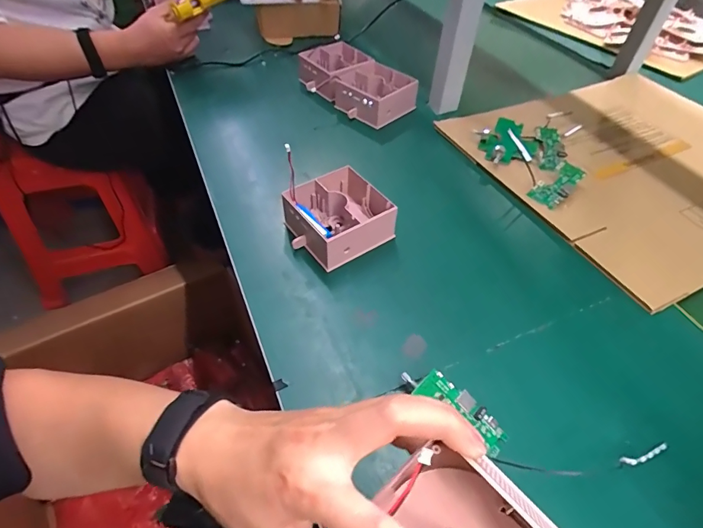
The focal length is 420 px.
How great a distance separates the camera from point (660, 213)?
0.562 metres

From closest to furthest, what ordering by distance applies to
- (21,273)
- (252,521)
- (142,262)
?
(252,521) → (142,262) → (21,273)

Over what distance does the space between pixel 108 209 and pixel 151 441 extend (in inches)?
41.49

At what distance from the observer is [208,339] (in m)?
1.032

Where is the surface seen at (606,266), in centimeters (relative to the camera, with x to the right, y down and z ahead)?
(30.3, 0.2, 50.0)

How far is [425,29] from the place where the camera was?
0.990 metres

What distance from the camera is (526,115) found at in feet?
2.288

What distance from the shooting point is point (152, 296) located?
93.5 centimetres

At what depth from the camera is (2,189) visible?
1.063 meters

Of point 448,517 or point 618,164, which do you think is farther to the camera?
point 618,164

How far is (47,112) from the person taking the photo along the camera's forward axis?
2.836ft

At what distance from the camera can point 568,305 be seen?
17.94 inches

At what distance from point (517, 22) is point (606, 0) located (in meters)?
0.287

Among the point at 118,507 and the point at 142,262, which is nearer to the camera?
the point at 118,507

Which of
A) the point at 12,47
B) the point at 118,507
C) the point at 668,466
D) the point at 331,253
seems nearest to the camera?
the point at 668,466

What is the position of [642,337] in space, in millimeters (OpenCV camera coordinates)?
(299, 75, 433)

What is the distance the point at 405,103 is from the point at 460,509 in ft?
2.005

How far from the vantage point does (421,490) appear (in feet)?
0.834

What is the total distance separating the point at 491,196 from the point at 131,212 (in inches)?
38.11

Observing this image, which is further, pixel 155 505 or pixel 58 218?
pixel 58 218

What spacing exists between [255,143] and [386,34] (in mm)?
497

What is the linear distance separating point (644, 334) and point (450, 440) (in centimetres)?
34.0

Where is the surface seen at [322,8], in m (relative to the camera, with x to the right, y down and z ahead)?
(-0.061, -0.533, 0.877)
